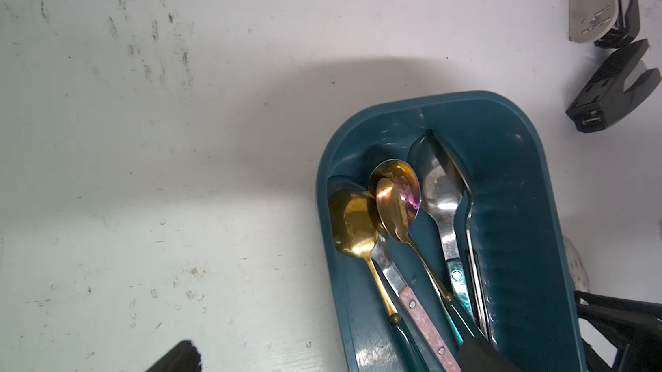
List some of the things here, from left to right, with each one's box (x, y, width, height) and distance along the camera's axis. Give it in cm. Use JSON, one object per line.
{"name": "gold spoon", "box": [370, 159, 114, 185], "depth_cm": 20.2}
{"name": "silver spoon", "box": [409, 133, 81, 202], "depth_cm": 22.0}

